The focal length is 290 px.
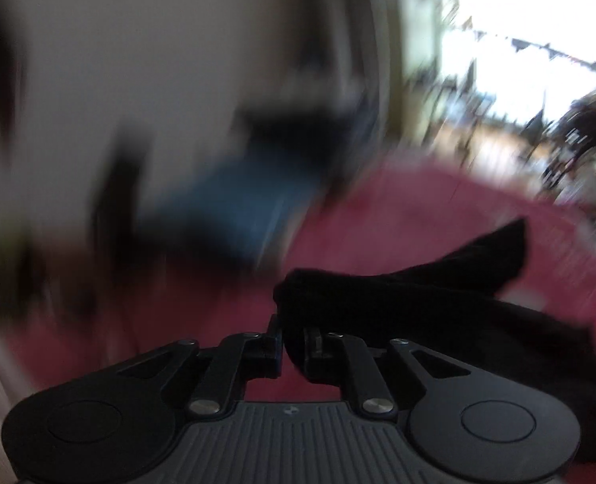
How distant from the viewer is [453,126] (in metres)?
2.32

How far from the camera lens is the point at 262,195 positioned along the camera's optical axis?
475 millimetres

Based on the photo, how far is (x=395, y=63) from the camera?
5.092 ft

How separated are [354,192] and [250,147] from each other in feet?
0.78

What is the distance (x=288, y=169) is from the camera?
1.810ft

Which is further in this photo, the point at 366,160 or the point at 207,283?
the point at 366,160

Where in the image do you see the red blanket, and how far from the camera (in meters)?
(413, 216), 0.523 meters

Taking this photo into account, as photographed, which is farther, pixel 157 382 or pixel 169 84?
pixel 169 84

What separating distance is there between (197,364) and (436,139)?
2625 mm

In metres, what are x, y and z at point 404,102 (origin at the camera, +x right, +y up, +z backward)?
(0.716, 0.937, -1.756)

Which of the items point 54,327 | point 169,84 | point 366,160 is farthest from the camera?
point 169,84

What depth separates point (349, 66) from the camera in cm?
135.9

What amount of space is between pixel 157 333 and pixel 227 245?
0.501 ft

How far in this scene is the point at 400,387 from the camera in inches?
2.78

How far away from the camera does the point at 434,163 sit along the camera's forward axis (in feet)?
2.24

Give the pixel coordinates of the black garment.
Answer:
(432, 307)

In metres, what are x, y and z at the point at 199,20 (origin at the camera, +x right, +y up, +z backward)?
(-0.420, 0.970, -0.983)

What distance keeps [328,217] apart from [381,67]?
1345mm

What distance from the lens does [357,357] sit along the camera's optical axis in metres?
0.08
